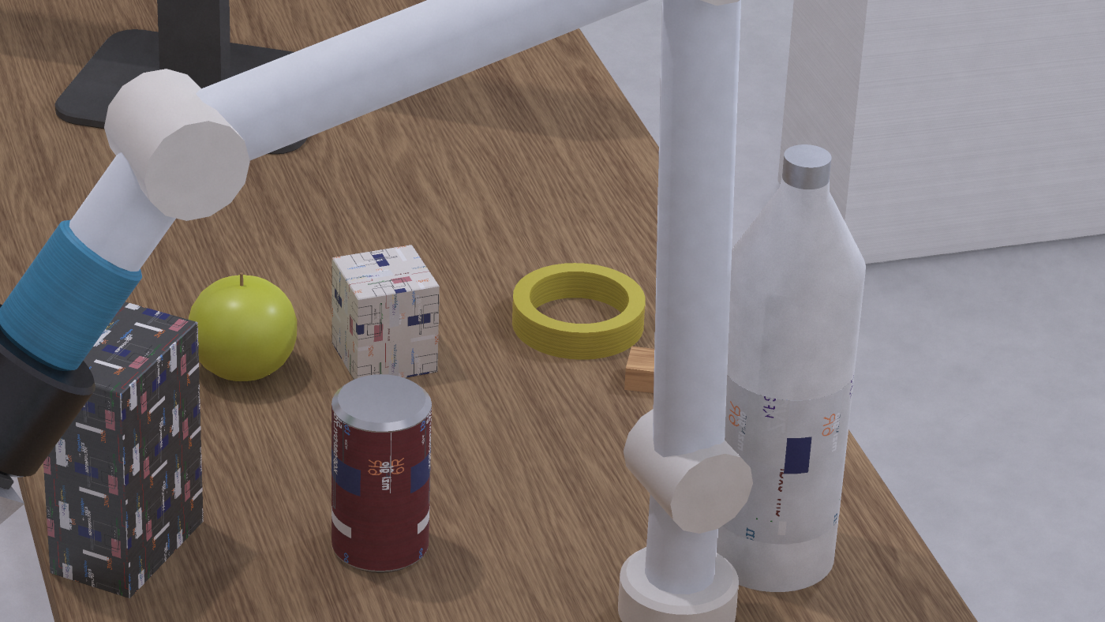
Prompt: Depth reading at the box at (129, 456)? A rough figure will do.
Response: About 1.9 m.

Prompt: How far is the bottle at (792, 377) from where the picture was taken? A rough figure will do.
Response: About 1.9 m.

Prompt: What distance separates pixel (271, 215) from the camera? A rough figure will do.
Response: About 2.4 m.

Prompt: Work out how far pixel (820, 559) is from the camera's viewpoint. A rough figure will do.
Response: About 2.0 m.

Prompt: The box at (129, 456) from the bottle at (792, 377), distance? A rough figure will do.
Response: About 0.4 m.

